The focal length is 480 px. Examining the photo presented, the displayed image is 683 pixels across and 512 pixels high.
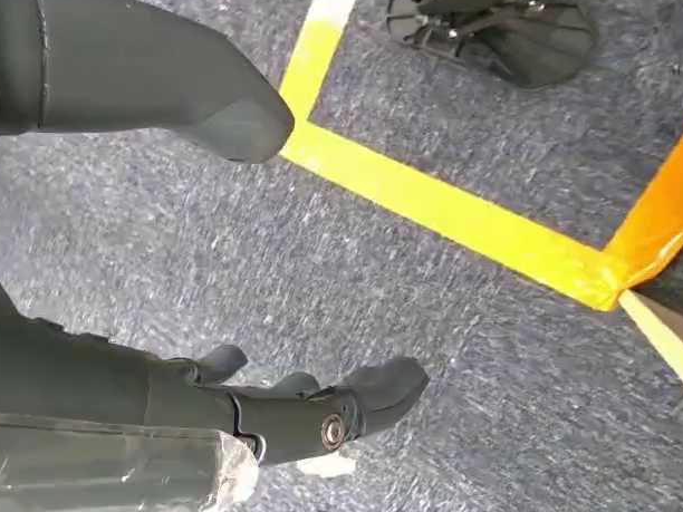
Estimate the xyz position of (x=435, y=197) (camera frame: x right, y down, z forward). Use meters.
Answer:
(0.115, -0.072, 0.613)

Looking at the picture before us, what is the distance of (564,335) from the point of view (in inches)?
22.78

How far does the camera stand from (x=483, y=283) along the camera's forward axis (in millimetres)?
603

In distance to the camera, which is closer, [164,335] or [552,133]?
[552,133]

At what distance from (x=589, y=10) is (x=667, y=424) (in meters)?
0.453

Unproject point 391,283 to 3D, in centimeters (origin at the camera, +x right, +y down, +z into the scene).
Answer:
(6.3, 3.6, 64.4)

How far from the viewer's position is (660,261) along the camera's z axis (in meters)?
0.534

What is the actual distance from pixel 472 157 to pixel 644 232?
196 mm

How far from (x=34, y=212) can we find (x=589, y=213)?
925mm

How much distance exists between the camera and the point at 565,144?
55.7cm

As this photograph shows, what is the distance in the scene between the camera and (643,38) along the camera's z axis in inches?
20.59

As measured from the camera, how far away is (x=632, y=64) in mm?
528

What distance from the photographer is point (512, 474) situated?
2.018 ft

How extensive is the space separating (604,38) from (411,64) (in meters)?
0.205

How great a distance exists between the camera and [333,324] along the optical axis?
0.679 metres

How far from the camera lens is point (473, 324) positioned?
0.612 metres

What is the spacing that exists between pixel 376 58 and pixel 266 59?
0.163 m

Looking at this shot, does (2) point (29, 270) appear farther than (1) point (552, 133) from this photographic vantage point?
Yes

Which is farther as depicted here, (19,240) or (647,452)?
(19,240)

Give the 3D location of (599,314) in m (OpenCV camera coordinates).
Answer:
(0.285, 0.065, 0.563)

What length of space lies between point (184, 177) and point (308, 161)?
21.6 centimetres
